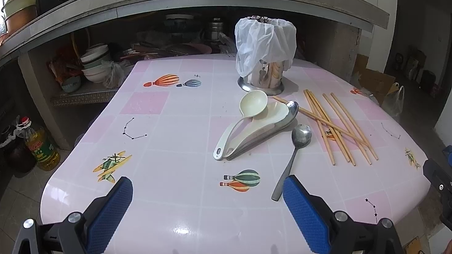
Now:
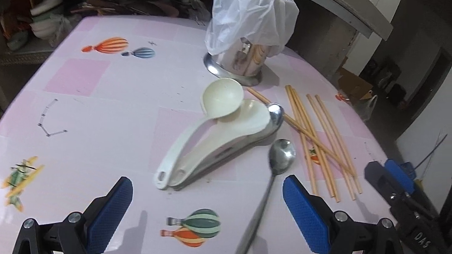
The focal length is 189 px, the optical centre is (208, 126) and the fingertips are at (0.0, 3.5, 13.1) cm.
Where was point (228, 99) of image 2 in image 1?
[257, 104]
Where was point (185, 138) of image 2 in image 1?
[230, 129]
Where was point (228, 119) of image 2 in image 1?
[260, 117]
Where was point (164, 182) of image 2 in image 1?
[220, 155]
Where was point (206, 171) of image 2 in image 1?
[247, 148]
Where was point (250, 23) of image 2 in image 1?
[262, 48]
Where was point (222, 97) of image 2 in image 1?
[253, 104]
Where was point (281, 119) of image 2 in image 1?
[296, 110]
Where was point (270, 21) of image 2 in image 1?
[275, 44]
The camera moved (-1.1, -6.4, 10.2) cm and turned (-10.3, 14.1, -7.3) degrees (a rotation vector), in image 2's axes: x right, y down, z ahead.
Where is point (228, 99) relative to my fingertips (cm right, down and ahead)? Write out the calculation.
Match in image 1: (257, 104)
Lens distortion: small
Corrected for the turn = (257, 104) rotated by (10.3, -14.1, 7.3) degrees = (215, 73)
Disparity in y = 73 − 99 = -26 px
Pixels from centre = 73 − 126 = -53 px
Depth = (focal length × move down − pixels from centre × move ahead) / disparity = (189 × (-6.4) − (-53) × 10.2) / (-26) = (-1209.6 − (-540.6)) / (-26) = -669 / (-26) = 25.7 cm
Right of the camera ≈ 2.8 cm
Down from the camera ≈ -3.8 cm
From the fingertips = (right, down, depth) − fingertips = (2.8, -3.8, 25.7) − (0.0, 3.5, 13.1) = (2.8, -7.3, 12.6) cm
Between the fingers? no
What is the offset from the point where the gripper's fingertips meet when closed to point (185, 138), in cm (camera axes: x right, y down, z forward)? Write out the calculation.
Match in image 1: (230, 129)
Lens distortion: small
Corrected for the turn = (230, 129) rotated by (10.3, -14.1, 7.3) degrees = (185, 94)
Disparity in y = 94 − 138 = -44 px
Pixels from centre = 94 − 126 = -32 px
Depth = (focal length × move down − pixels from centre × move ahead) / disparity = (189 × (-6.4) − (-32) × 10.2) / (-44) = (-1209.6 − (-326.4)) / (-44) = -883.2 / (-44) = 20.1 cm
Right of the camera = (x − centre x) × depth / focal length = (185 − 208) × 20.1 / 189 = -2.4 cm
Down from the camera = (y − centre y) × depth / focal length = (138 − 126) × 20.1 / 189 = 1.3 cm
From the fingertips = (right, down, depth) − fingertips = (-2.4, 1.3, 20.1) − (0.0, 3.5, 13.1) = (-2.4, -2.2, 7.0) cm
Between the fingers? no
